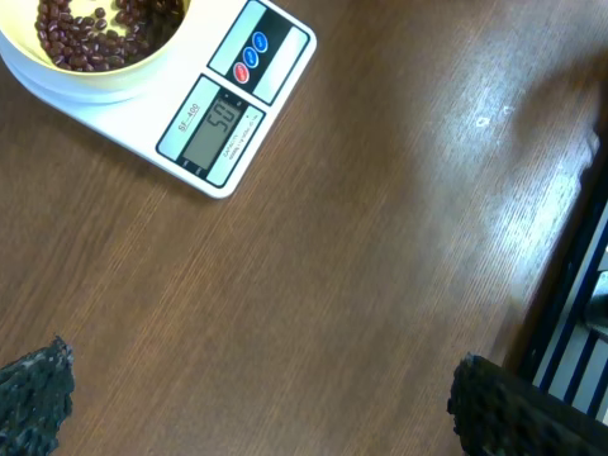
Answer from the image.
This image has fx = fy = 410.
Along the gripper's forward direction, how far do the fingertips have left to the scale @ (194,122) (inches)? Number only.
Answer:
9.0
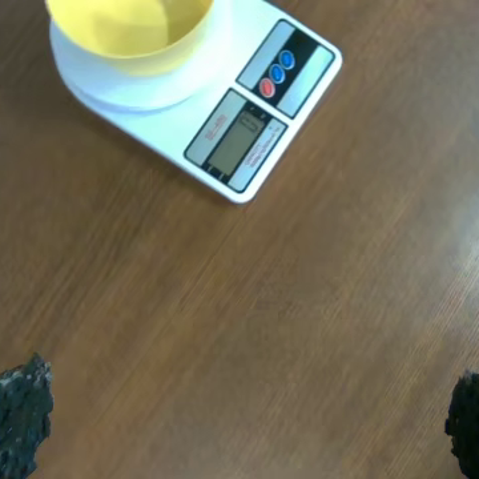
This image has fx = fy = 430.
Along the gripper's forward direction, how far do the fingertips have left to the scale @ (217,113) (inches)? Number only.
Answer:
10.8
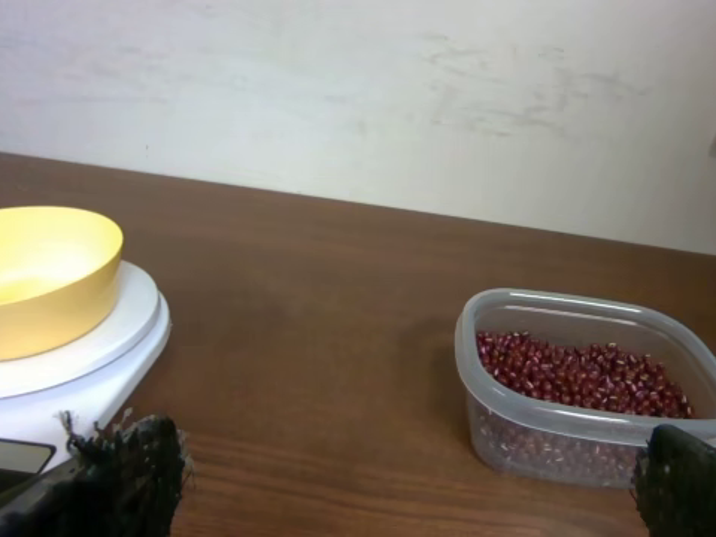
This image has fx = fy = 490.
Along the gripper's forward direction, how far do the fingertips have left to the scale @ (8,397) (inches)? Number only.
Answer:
5.2
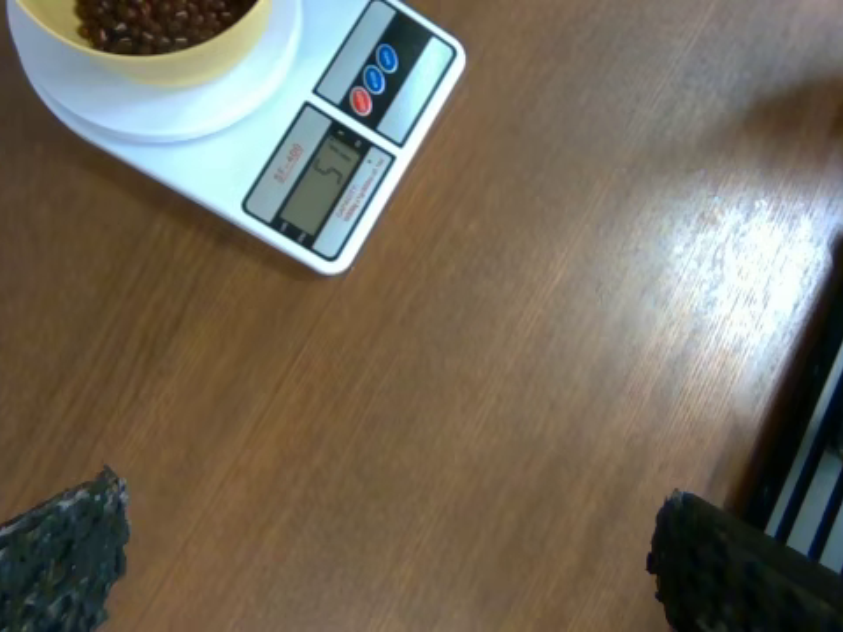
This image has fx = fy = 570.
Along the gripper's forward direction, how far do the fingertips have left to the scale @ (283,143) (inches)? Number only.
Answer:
9.2
